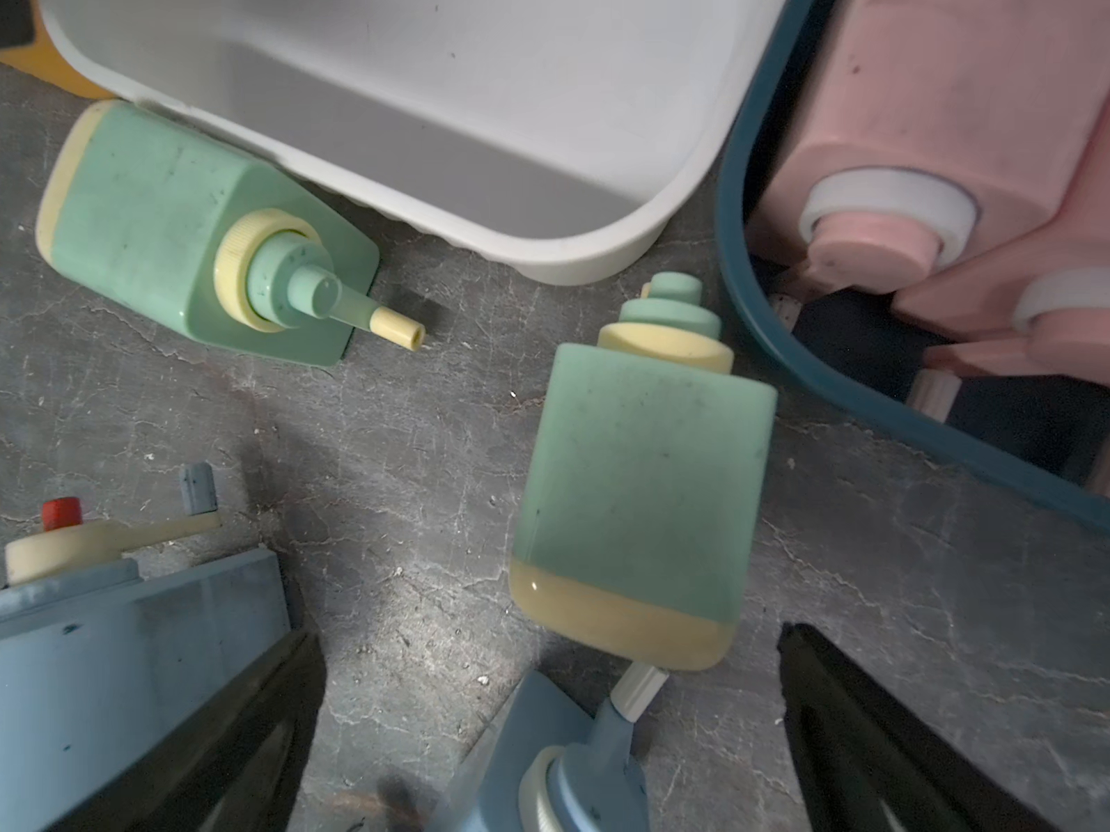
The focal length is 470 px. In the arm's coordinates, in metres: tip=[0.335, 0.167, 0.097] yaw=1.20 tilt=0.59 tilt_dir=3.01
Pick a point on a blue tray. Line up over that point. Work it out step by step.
Blue tray: at (1026, 429)
Where the gripper would land: (558, 641)
Offset right in the picture ≈ 0.151 m
Offset up in the picture ≈ 0.049 m
Picture right, in the arm's axes = (cos(yaw), sin(yaw)) = (cos(1.20), sin(1.20)) = (0.362, 0.932)
Picture up, in the arm's axes = (-sin(yaw), cos(yaw)) = (-0.932, 0.362)
Move = offset right · picture right + offset up · picture up = 0.151 · (0.362, 0.932) + 0.049 · (-0.932, 0.362) = (0.009, 0.158) m
Target = tip + move = (0.335, 0.167) + (0.009, 0.158) = (0.344, 0.325) m
Length of the move = √(0.009² + 0.158²) = 0.158 m
Lined up already (within 0.02 m)? 0.158 ≥ 0.02, so no
